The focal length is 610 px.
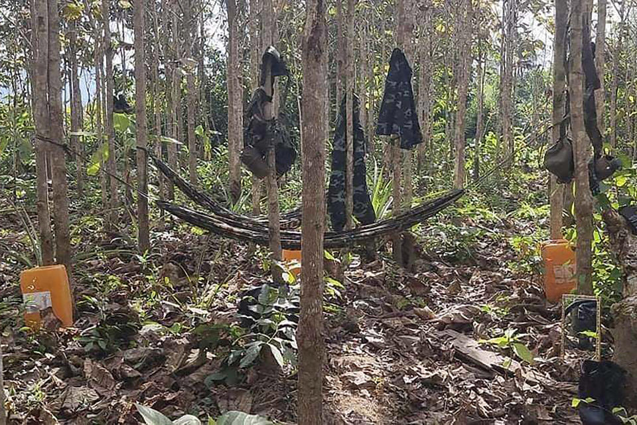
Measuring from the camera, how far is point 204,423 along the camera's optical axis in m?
2.83

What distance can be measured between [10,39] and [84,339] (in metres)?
9.95

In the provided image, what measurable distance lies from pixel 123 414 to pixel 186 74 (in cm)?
646

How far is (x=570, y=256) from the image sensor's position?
445 centimetres

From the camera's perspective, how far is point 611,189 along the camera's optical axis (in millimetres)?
3928

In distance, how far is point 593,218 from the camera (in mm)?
3816

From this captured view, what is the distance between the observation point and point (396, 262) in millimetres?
5934

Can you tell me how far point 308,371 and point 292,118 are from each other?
1492cm

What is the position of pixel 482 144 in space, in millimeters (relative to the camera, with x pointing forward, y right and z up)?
(15695, 4208, 1750)

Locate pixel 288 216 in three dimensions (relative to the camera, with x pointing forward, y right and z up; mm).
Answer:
(6285, -304, -38)

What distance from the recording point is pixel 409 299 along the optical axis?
494cm

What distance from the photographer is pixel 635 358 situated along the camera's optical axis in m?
2.70

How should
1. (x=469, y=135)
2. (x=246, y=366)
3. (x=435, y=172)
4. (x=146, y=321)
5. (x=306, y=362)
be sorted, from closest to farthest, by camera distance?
(x=306, y=362) < (x=246, y=366) < (x=146, y=321) < (x=435, y=172) < (x=469, y=135)

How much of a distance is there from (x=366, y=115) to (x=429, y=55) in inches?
89.1

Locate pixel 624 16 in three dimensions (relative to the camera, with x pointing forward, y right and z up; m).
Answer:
(10.62, 5.32, 3.40)

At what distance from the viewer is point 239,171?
303 inches

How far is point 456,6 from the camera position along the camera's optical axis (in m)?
11.5

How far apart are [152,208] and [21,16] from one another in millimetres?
3894

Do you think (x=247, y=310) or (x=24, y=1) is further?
(x=24, y=1)

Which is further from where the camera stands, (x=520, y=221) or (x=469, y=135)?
(x=469, y=135)

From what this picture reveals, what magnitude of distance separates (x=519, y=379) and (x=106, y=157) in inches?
181

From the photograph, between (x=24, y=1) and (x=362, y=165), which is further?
(x=24, y=1)

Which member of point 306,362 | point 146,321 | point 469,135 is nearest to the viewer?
point 306,362
